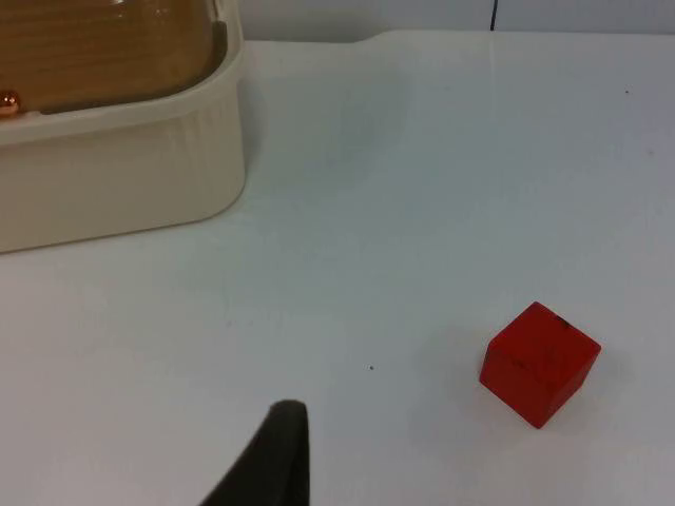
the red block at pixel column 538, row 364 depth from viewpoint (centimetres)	39.3
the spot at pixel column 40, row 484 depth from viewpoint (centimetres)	40.5
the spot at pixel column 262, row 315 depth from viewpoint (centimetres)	48.4
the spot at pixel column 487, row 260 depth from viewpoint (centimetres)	51.1
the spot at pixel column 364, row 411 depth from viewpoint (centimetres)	42.8
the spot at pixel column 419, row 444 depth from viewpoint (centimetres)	41.2
